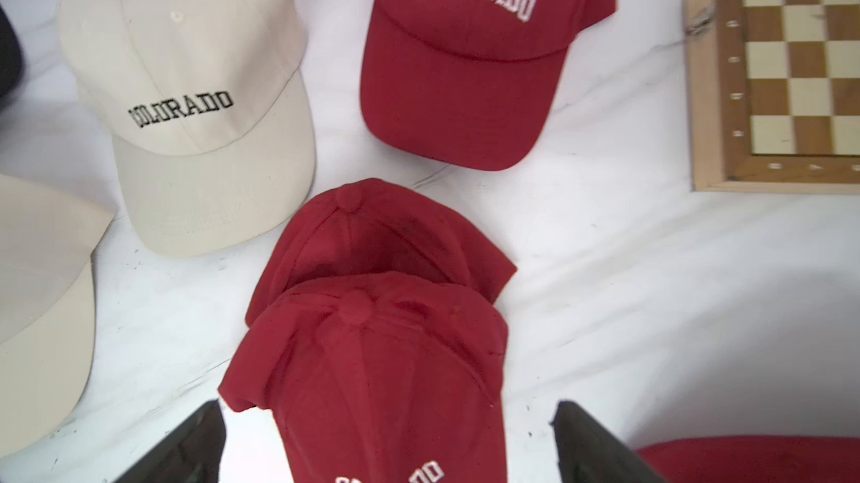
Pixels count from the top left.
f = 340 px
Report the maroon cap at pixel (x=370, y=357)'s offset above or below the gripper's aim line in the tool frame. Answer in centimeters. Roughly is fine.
You'd move 4 centimeters down.

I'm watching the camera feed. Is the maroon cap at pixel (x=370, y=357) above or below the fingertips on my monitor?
In the image, the maroon cap at pixel (x=370, y=357) is above the fingertips.

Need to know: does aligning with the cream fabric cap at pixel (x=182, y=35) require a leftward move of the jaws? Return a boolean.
True

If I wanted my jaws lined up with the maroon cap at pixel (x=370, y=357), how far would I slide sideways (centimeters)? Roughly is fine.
Left 1 centimeter.

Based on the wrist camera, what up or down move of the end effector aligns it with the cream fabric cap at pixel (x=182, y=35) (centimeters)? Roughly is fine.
Up 9 centimeters.

